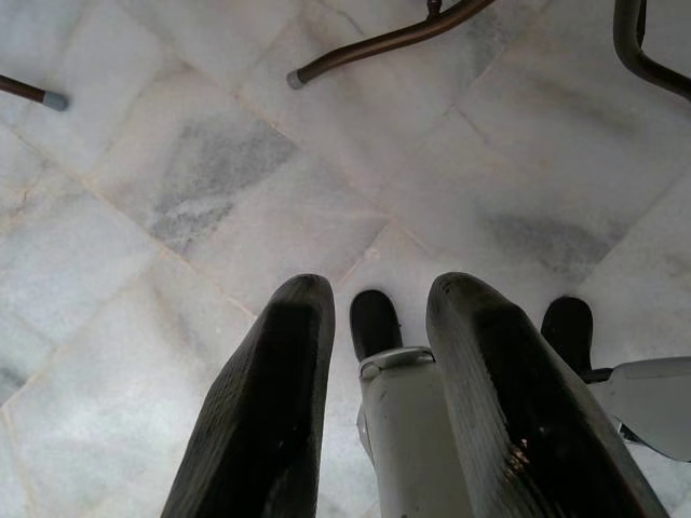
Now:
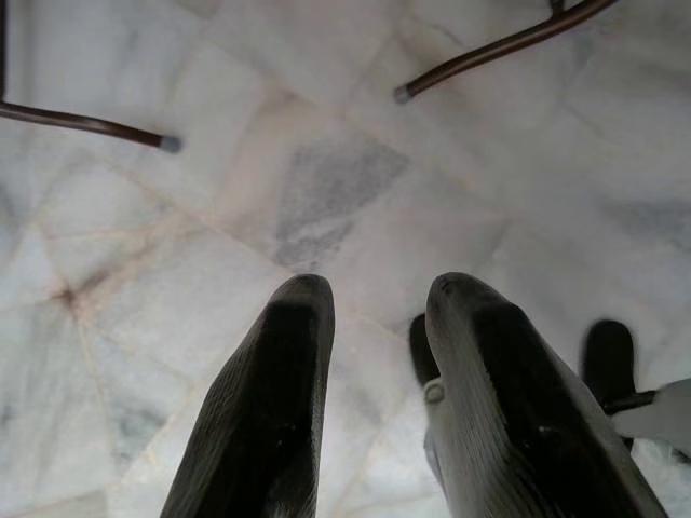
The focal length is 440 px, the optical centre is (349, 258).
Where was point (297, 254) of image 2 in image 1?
[174, 229]
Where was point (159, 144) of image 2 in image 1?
[45, 100]
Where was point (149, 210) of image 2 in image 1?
[30, 167]
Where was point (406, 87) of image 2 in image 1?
[299, 70]
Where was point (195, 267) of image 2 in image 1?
[71, 230]
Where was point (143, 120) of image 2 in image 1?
[35, 71]
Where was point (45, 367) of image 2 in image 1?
out of view
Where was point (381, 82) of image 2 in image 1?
[280, 64]
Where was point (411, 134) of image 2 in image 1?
[302, 121]
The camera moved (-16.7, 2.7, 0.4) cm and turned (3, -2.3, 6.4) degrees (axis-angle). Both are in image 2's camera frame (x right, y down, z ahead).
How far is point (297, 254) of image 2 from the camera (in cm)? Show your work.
Same point in image 1: (174, 229)
Lens distortion: small
With the camera's turn undone = (174, 229) rotated by (-3, 2.3, -6.4) degrees = (193, 271)
Shift in x = 193 − 297 = -104 px
Pixels from centre = 193 − 349 = -156 px
Depth = (focal length × move right − pixels from centre × move ahead) ÷ shift = (440 × (-16.7) − (-156) × 0.4) ÷ (-104) = (-7348 − (-62.4)) ÷ (-104) = -7285.6 ÷ (-104) = 70.1 cm
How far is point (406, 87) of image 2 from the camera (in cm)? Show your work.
Same point in image 1: (299, 70)
Lens distortion: small
With the camera's turn undone = (299, 70) rotated by (-3, 2.3, -6.4) degrees = (299, 103)
Shift in x = 299 − 406 = -107 px
Pixels from centre = 299 − 349 = -50 px
Depth = (focal length × move right − pixels from centre × move ahead) ÷ shift = (440 × (-16.7) − (-50) × 0.4) ÷ (-107) = (-7348 − (-20)) ÷ (-107) = -7328 ÷ (-107) = 68.5 cm
